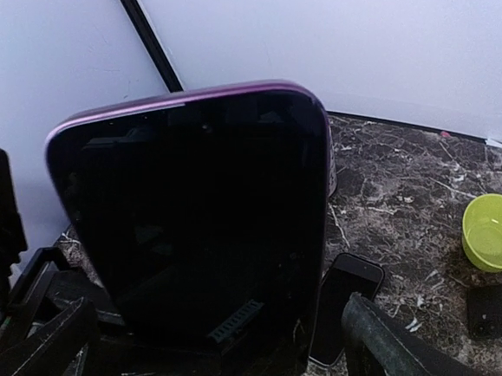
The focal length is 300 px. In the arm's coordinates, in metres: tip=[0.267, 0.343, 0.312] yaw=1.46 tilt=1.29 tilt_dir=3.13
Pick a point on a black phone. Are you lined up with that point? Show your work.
Black phone: at (204, 221)
Going straight down, the gripper lands at: (222, 319)
Offset right in the picture ≈ 0.010 m, ignoring height (the point only appears left of the landing spot because of the viewpoint)
Offset up in the picture ≈ 0.012 m
Picture right, in the arm's axes = (cos(yaw), sin(yaw)) = (cos(1.46), sin(1.46)) = (0.111, 0.994)
Picture up, in the arm's axes = (-sin(yaw), cos(yaw)) = (-0.994, 0.111)
Move = offset right × picture right + offset up × picture up = 0.010 × (0.111, 0.994) + 0.012 × (-0.994, 0.111) = (-0.011, 0.011) m
New position = tip + move = (0.267, 0.343) + (-0.011, 0.011) = (0.256, 0.354) m
Length of the move = √((-0.011)² + 0.011²) = 0.016 m
Lined up (within 0.02 m)? 0.016 < 0.02, so yes
